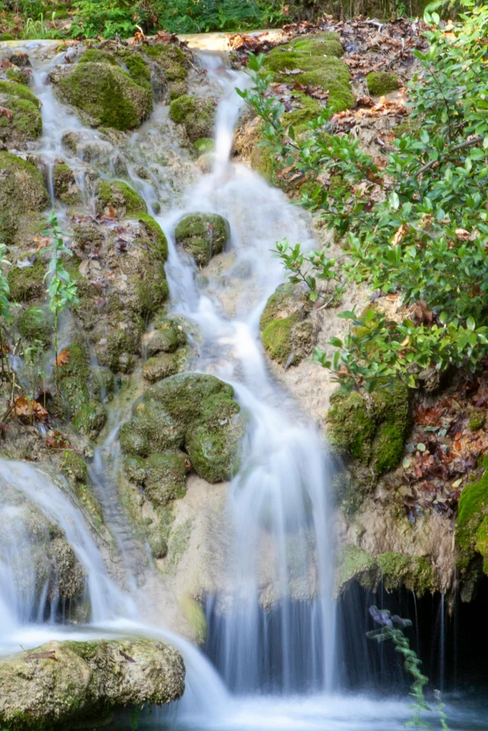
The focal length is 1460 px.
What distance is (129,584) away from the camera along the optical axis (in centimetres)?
1008

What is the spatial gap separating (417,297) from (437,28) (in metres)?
1.72

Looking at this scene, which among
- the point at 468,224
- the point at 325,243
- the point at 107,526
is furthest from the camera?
the point at 325,243

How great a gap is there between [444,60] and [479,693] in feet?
16.0

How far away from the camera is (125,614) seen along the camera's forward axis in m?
9.82

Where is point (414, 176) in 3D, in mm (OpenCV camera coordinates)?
(1099, -1220, 9565)

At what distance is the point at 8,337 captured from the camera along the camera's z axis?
35.8 ft

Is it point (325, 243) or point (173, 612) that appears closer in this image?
point (173, 612)

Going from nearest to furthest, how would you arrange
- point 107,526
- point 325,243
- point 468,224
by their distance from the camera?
point 468,224 → point 107,526 → point 325,243

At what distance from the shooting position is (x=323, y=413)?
10934 mm

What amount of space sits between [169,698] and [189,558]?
201 cm

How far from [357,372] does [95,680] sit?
2809 mm

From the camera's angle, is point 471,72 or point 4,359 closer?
point 471,72

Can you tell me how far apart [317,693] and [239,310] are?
3329 millimetres

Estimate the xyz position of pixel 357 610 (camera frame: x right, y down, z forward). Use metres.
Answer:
(0.81, 1.76, 10.43)

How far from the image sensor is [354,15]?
18.1m

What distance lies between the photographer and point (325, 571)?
1033 cm

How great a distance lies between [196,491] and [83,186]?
10.3ft

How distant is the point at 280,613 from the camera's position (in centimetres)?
1024

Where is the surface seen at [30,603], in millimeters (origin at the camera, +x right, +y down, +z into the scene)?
(-1373, 1533, 9284)

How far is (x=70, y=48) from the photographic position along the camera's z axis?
14502 millimetres

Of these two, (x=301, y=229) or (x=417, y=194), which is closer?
(x=417, y=194)

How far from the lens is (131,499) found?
10.6 m
